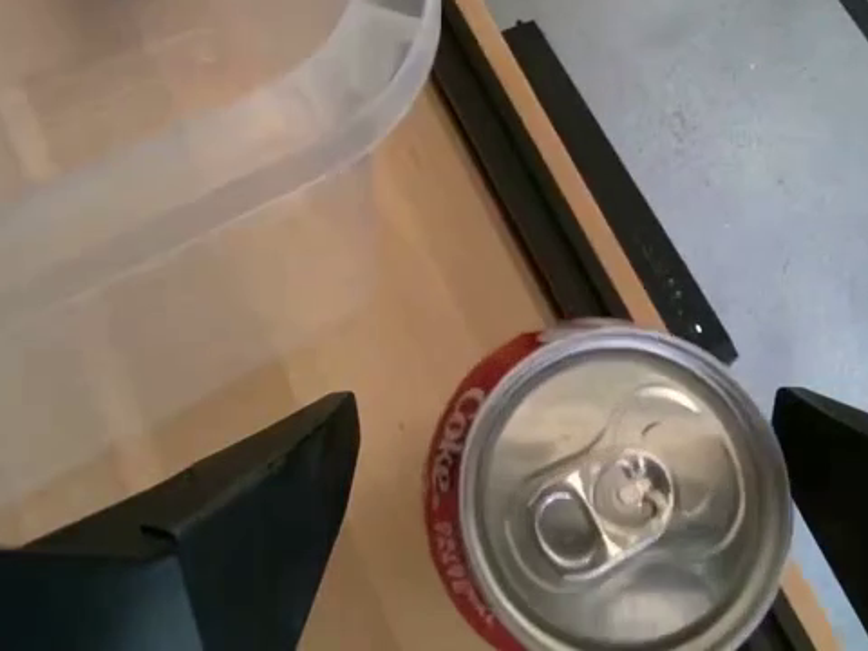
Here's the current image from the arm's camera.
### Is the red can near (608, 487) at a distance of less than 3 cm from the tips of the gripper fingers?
yep

